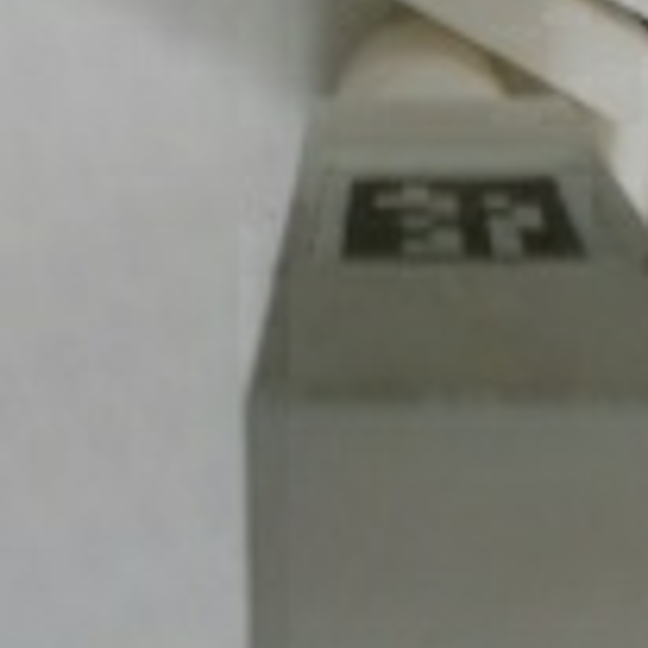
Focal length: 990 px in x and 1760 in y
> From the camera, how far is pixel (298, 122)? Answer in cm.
15.2 cm
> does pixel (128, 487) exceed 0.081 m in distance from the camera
yes
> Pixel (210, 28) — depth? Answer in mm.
149 mm
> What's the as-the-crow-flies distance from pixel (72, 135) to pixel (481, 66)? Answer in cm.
6.3 cm
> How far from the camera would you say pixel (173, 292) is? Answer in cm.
15.6 cm
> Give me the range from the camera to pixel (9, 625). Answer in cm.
16.6 cm
